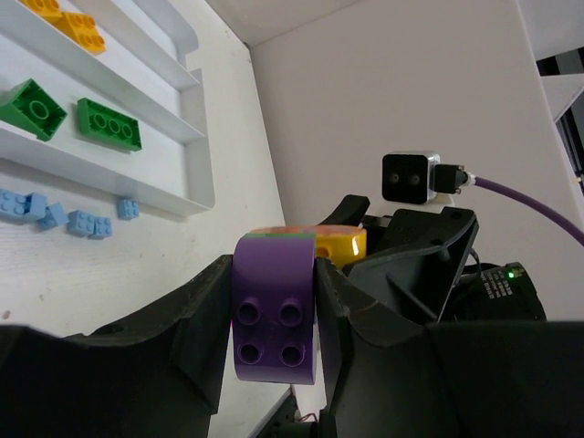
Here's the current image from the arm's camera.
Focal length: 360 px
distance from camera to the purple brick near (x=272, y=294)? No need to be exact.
Roughly 5 inches.
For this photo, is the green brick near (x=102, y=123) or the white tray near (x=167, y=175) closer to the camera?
The green brick.
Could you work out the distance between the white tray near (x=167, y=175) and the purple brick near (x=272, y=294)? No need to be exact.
Roughly 13 inches.
